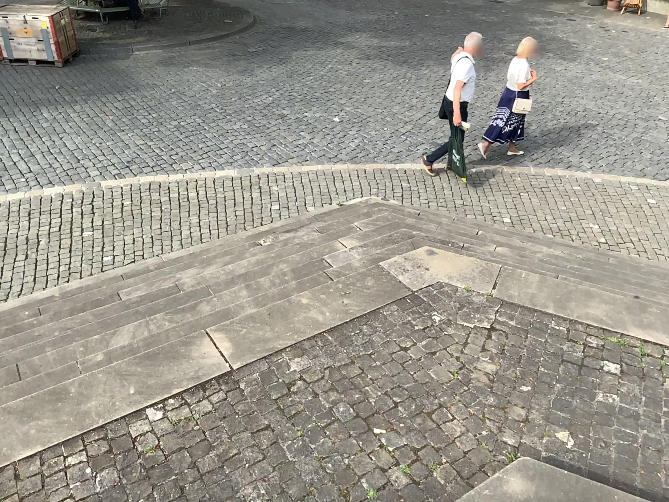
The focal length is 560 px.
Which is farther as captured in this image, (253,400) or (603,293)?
(603,293)

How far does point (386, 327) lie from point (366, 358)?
0.93 feet

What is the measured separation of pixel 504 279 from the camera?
344 cm

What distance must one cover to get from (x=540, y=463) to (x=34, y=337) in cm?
313

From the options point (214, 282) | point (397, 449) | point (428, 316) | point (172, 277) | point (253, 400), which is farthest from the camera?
point (172, 277)

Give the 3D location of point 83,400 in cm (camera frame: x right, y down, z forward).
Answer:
(-115, 70, 263)

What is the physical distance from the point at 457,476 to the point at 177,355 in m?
1.48

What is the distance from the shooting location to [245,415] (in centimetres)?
255

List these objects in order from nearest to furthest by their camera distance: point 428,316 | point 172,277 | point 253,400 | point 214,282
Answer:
point 253,400 < point 428,316 < point 214,282 < point 172,277

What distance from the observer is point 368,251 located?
4160 mm

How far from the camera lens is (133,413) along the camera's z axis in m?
2.53

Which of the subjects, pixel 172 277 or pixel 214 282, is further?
pixel 172 277

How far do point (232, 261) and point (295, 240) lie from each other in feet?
1.96

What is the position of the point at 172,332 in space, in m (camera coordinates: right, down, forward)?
(-0.90, 0.47, 3.25)

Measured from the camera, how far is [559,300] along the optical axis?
10.6 feet

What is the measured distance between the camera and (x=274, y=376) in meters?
2.75

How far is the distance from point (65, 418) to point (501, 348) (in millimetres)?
2130

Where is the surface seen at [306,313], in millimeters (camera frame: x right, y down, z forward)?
(-129, 349, 3148)

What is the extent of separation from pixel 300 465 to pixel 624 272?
301 cm

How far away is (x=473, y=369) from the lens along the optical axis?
2801 millimetres

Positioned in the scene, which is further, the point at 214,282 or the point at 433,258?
the point at 214,282

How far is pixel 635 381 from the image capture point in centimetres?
271

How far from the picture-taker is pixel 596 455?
2.36 meters
